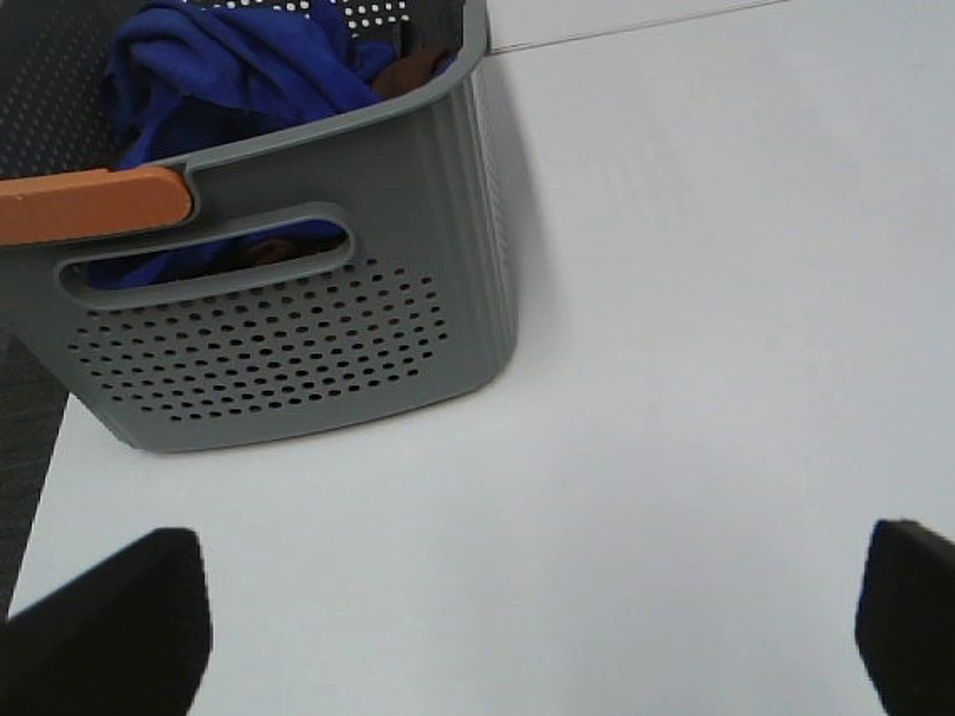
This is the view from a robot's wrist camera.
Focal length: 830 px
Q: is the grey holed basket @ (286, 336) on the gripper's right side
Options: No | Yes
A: No
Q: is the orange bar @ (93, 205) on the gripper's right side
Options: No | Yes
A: No
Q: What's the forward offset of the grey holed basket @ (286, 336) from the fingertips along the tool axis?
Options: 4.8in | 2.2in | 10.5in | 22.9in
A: 10.5in
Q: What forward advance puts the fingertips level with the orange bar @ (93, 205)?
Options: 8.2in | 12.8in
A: 8.2in
